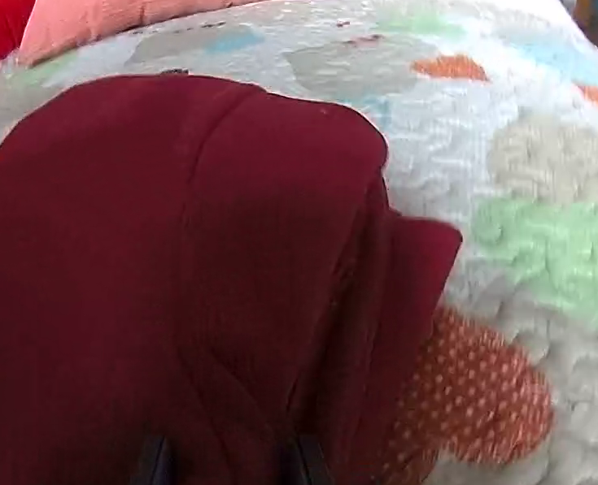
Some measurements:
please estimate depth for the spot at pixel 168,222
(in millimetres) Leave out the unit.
165
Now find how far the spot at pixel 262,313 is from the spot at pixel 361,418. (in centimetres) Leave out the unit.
4.3
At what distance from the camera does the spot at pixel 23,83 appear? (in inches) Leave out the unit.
20.3
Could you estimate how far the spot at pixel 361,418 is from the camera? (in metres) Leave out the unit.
0.142
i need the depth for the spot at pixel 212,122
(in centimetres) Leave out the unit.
20.6
